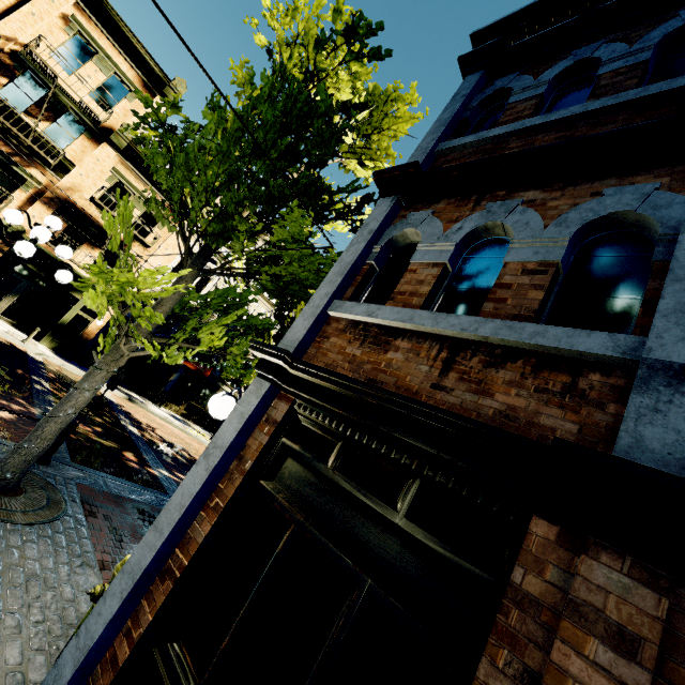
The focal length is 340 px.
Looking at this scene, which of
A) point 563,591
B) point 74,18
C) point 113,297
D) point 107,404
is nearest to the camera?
point 563,591

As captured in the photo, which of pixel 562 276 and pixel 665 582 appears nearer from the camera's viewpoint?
pixel 665 582

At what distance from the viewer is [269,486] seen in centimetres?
312

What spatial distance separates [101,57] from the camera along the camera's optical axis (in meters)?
16.9

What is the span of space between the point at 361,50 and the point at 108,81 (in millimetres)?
19150

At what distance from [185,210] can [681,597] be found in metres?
23.9

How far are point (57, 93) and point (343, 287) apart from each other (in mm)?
21134

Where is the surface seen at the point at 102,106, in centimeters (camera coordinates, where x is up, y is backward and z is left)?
(1200, -1742, 1222)

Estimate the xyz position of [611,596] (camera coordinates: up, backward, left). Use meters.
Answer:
(-1.05, -1.41, -1.11)

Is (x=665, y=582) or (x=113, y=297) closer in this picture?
(x=665, y=582)

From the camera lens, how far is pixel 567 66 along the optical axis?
4234mm

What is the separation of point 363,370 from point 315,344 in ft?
2.71

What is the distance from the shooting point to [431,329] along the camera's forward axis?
9.52ft

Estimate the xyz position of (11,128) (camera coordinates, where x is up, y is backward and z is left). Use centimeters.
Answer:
(954, -1530, 1480)

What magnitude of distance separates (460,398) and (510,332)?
0.59 m

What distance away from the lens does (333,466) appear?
2857 mm

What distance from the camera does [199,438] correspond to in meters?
19.4

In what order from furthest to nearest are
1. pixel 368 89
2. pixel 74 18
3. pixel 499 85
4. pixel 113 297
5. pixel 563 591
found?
pixel 74 18 → pixel 368 89 → pixel 499 85 → pixel 113 297 → pixel 563 591

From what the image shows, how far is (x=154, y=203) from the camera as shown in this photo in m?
6.02

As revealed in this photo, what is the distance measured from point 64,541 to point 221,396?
331cm

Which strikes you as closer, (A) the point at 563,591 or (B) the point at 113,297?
(A) the point at 563,591

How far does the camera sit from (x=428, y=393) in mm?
2621

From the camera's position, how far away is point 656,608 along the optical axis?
133 centimetres
